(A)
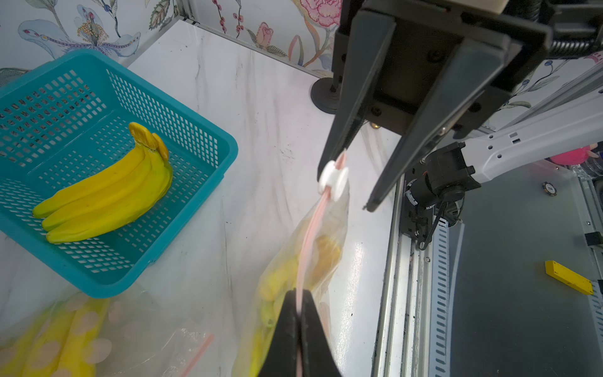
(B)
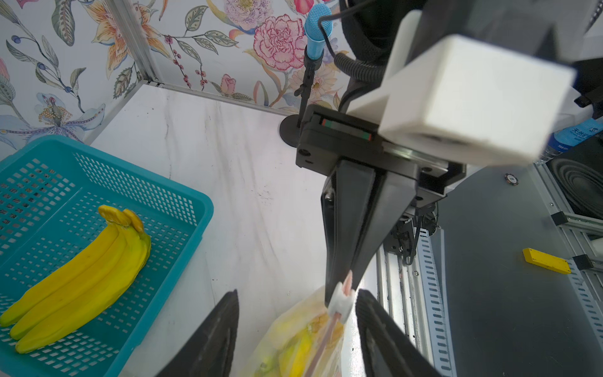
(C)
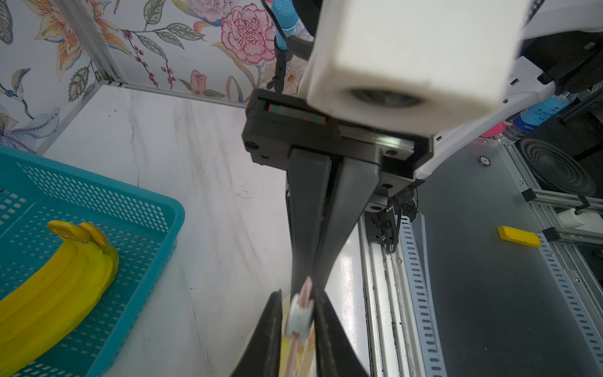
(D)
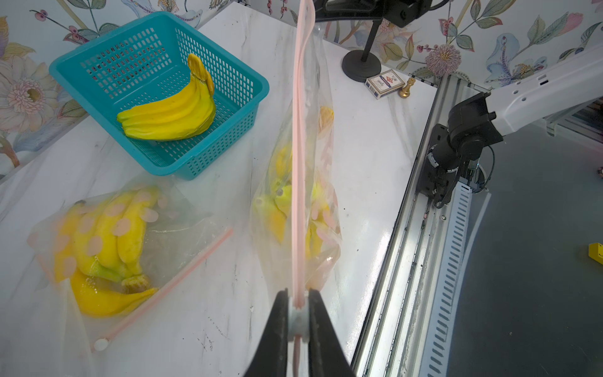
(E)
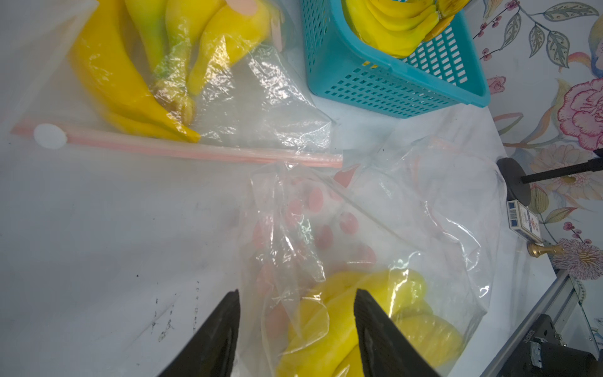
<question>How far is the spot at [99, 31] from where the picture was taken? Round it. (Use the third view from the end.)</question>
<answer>Around 0.55 metres</answer>
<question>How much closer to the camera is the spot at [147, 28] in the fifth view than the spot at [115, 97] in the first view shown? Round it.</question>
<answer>0.29 metres</answer>
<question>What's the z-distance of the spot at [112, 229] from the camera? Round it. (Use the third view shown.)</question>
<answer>Around 0.40 metres</answer>
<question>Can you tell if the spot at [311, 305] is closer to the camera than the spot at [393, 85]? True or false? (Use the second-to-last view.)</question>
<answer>True</answer>
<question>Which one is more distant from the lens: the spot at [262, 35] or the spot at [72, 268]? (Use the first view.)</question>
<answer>The spot at [262, 35]</answer>
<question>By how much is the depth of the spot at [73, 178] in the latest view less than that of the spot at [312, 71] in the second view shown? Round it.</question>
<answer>0.32 metres</answer>
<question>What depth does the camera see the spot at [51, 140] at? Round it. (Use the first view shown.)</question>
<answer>Around 0.39 metres</answer>
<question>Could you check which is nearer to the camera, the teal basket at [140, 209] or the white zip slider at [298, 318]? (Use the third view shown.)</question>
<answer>The white zip slider</answer>
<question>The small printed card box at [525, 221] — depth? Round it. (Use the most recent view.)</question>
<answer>Around 0.44 metres</answer>
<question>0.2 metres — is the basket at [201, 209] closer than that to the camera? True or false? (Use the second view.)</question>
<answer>False</answer>
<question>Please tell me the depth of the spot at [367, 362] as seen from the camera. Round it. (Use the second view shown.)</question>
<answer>Around 0.08 metres</answer>
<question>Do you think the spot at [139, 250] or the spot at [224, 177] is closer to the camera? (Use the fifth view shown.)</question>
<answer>The spot at [139, 250]</answer>
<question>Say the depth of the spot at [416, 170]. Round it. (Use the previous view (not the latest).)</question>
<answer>Around 0.48 metres</answer>
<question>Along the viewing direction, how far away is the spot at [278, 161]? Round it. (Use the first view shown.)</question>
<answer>Around 0.48 metres</answer>
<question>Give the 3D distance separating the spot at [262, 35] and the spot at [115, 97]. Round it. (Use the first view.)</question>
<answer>Around 0.43 metres</answer>
